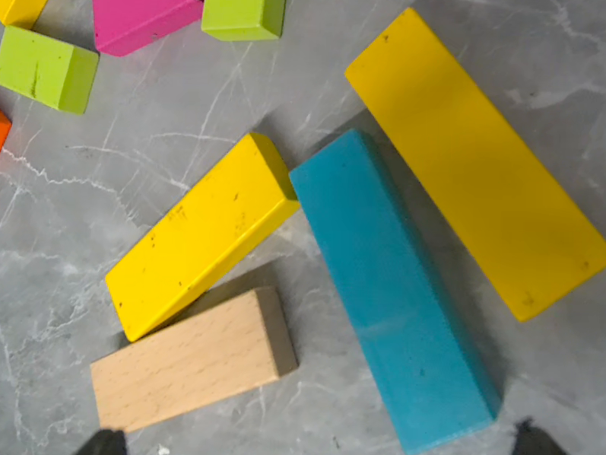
### Judging by the image, how wide do you think the blue block at [391, 291] is?
3.0 cm

